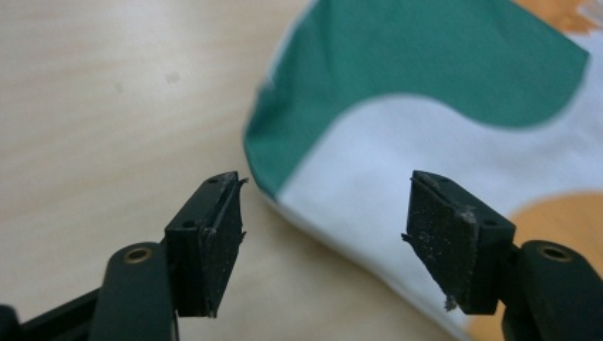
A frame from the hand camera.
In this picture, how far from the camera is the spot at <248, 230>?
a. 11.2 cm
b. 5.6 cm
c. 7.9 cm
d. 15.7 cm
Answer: d.
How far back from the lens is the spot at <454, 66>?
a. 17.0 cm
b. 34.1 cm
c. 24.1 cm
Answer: c.
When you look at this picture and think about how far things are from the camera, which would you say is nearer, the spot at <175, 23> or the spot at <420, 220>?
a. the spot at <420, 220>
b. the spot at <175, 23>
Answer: a.
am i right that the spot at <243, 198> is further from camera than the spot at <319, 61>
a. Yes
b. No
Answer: b.
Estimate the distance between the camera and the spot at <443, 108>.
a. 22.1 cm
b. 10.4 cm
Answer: a.
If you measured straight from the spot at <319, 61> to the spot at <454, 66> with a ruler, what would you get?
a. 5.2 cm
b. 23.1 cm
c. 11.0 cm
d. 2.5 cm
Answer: c.
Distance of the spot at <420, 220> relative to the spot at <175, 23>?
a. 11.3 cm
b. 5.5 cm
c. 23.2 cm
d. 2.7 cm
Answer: c.
